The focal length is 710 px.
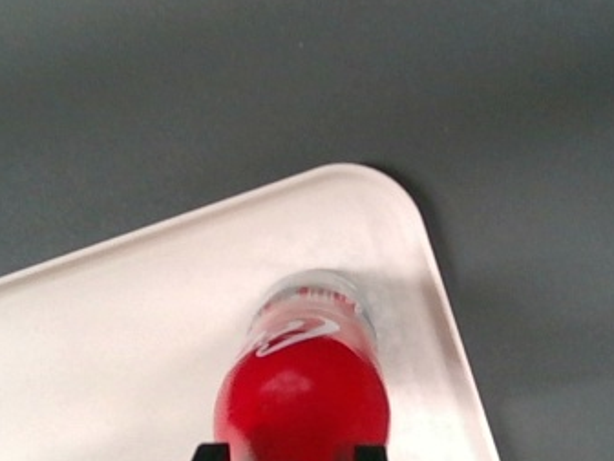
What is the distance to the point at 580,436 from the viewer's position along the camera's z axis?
0.297m

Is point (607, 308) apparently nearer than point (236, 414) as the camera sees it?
No

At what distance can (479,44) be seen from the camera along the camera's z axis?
0.292 m

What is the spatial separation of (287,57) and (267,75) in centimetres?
1.1

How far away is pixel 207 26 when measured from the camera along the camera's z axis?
0.994 ft

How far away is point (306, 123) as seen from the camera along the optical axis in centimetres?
30.1

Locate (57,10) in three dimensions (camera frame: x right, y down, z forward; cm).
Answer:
(-10.8, -9.6, 30.9)

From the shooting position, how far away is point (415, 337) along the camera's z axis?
300mm

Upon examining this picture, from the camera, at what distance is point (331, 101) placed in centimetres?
30.0

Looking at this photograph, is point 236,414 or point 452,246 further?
point 452,246

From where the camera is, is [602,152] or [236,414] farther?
[602,152]

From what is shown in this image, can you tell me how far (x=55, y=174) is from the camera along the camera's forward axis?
31.4 cm

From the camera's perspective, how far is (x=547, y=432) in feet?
0.980

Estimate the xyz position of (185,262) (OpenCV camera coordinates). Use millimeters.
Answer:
(-53, 14, 310)

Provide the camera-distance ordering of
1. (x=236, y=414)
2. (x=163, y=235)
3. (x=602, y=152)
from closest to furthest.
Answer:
(x=236, y=414) → (x=602, y=152) → (x=163, y=235)

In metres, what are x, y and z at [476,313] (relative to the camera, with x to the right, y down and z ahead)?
(0.072, 0.036, 0.299)

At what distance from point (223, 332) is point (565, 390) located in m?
0.149

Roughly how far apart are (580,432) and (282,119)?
18.5cm

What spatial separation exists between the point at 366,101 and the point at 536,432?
0.524ft

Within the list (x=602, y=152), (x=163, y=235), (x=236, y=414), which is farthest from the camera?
(x=163, y=235)

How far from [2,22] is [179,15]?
79 mm

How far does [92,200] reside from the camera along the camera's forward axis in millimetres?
313

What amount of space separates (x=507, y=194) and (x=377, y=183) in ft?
0.179
